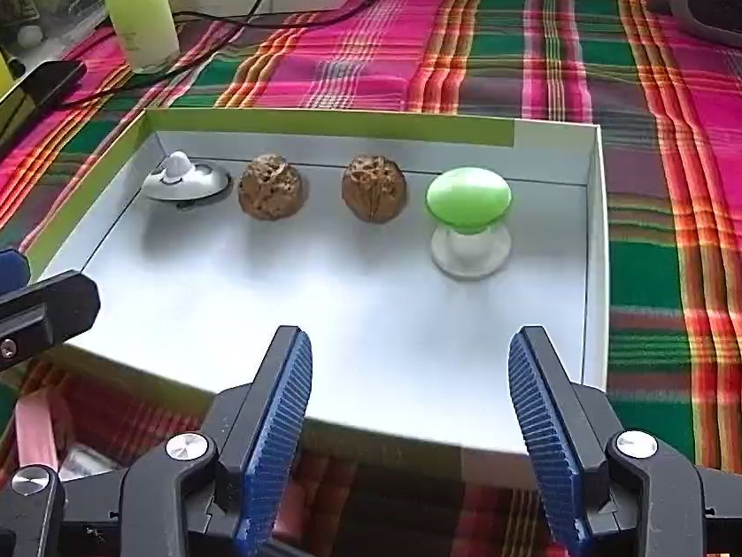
**Question:** Determine whether the green-capped mushroom-shaped knob is wider than 0.02 m.
**Answer:** Yes.

